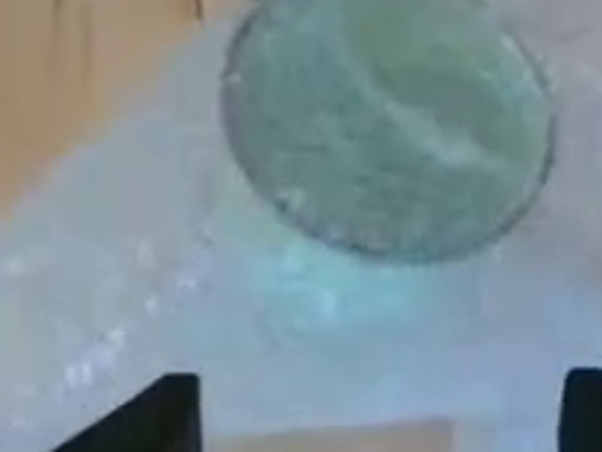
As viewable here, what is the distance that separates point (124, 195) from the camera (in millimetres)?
332

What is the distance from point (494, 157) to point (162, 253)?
131 mm

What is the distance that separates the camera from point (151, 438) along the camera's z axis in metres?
0.082

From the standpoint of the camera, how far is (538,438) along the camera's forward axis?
32.1cm

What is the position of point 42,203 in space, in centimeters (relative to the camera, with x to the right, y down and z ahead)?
(-8.8, -0.7, 32.6)

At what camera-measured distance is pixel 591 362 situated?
0.335 meters

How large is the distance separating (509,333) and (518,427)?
0.109 ft

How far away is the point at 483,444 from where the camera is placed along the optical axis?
1.038ft

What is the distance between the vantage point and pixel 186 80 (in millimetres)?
354

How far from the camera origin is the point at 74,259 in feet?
1.050

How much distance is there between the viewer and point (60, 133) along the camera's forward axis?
33.7 centimetres

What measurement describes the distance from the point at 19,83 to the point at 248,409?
0.143 meters

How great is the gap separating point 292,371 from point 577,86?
0.547 feet

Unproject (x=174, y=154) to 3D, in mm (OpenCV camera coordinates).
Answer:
(-45, -25, 341)

